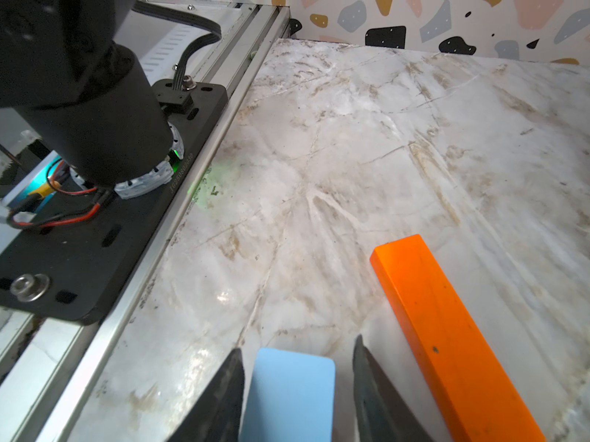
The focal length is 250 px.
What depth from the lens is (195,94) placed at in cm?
22.2

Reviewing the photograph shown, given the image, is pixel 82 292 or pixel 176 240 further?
pixel 176 240

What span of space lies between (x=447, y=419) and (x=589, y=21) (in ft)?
1.555

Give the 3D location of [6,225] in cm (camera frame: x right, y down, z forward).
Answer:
(-17.9, 0.2, 15.7)

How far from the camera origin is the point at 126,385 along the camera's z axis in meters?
0.115

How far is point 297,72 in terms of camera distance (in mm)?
263

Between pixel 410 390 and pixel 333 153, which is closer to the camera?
pixel 410 390

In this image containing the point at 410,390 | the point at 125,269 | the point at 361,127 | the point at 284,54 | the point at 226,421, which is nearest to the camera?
the point at 226,421

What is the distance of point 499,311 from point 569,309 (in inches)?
1.48

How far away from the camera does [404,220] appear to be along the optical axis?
16.0 cm

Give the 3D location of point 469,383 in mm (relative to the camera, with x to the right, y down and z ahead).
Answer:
(72, 62, 100)

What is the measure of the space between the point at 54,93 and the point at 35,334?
111 mm

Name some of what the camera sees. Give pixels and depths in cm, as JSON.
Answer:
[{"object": "orange bar", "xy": [445, 336], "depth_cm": 11.0}]

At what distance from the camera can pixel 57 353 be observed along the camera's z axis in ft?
0.402

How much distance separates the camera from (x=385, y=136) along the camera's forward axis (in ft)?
0.673

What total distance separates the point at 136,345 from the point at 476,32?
0.485 metres

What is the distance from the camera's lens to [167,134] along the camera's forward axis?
164mm

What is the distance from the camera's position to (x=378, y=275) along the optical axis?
13.7 cm
